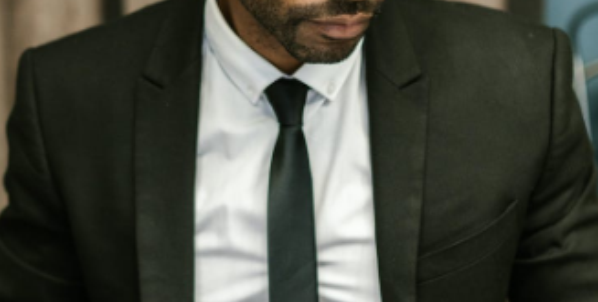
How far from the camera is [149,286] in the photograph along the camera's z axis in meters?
1.34

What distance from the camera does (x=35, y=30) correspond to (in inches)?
98.3

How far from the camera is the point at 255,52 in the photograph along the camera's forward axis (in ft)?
4.58

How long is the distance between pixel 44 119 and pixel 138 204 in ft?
0.61

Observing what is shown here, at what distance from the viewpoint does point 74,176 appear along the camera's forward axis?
4.62 ft

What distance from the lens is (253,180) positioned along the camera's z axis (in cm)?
140

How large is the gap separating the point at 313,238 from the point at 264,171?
118mm

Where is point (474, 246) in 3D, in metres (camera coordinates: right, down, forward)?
(0.20, 0.11, 1.37)

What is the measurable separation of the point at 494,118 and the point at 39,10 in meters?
1.37

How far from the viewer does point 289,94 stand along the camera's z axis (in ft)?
4.46

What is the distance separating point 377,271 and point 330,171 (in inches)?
5.3

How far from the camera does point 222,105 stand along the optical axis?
1.42 m

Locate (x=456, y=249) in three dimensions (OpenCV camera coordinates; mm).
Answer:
(181, 114, 1364)

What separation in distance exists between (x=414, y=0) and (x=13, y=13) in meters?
1.26

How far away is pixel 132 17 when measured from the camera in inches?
59.4

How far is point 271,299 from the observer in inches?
52.2

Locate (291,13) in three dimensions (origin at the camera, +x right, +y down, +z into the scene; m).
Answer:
(-0.01, -0.15, 1.24)

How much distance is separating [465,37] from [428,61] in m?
0.06
